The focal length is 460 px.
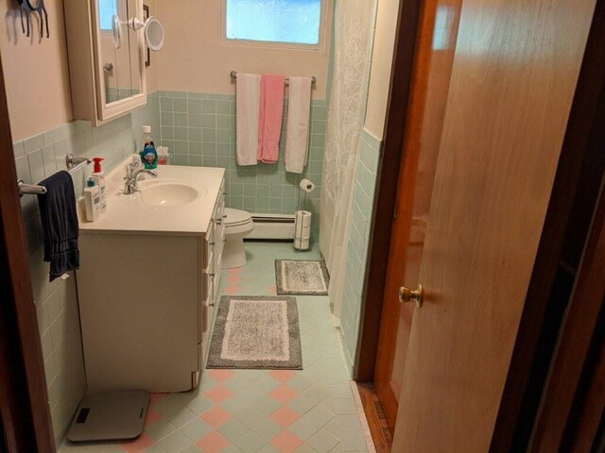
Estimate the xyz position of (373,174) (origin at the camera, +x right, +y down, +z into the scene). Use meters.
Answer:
(0.31, -0.23, 2.01)

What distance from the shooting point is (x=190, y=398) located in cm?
213

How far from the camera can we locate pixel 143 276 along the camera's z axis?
194cm

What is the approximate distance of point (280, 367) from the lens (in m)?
2.37

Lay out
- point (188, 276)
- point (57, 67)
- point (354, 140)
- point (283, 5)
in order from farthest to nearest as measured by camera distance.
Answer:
point (283, 5) → point (354, 140) → point (188, 276) → point (57, 67)

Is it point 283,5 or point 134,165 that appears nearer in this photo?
point 134,165

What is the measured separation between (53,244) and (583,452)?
1.51m

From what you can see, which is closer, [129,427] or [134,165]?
[129,427]

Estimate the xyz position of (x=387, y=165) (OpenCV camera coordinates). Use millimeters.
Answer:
(358, -258, 1950)

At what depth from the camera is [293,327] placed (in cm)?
272

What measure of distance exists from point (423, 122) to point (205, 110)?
228 centimetres

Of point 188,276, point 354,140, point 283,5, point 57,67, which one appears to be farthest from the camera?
point 283,5

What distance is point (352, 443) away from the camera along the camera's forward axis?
192cm

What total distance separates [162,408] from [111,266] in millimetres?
686

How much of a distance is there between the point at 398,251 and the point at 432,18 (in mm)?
906

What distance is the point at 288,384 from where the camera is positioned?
7.43ft

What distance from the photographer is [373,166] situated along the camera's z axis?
79.6 inches

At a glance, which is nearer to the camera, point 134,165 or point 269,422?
point 269,422

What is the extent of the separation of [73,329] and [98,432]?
1.41 ft

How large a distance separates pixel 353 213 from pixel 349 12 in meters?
1.20

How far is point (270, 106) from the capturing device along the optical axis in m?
3.55

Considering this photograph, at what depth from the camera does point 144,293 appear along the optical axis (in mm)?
1973

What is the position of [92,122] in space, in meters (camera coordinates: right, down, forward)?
(-0.82, -0.41, 1.81)
